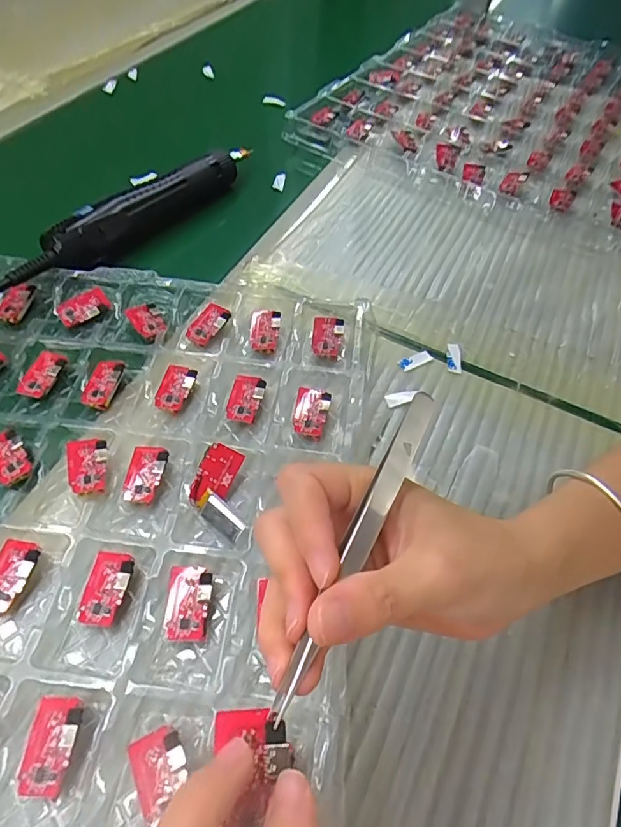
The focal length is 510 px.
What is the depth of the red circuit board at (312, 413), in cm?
32.8
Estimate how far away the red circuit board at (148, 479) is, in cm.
29.5
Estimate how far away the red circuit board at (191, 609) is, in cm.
25.8
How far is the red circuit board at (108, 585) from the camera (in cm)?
25.6
